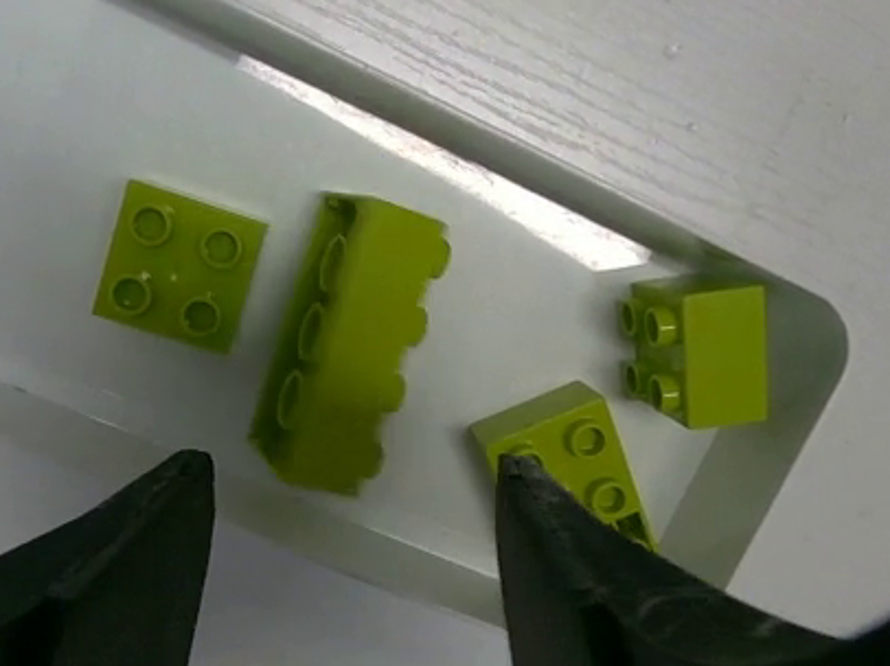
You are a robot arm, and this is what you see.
If this photo were rotated 90 degrees counterclockwise, would the green brick seen at (183, 257) be below or above the lime brick seen at (698, 369)? Return JSON. Answer: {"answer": "below"}
If you cropped inward from the left edge of this photo, which would be cut off first, the green brick seen at (183, 257) or the lime brick seen at (698, 369)? Return JSON. Answer: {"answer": "the green brick"}
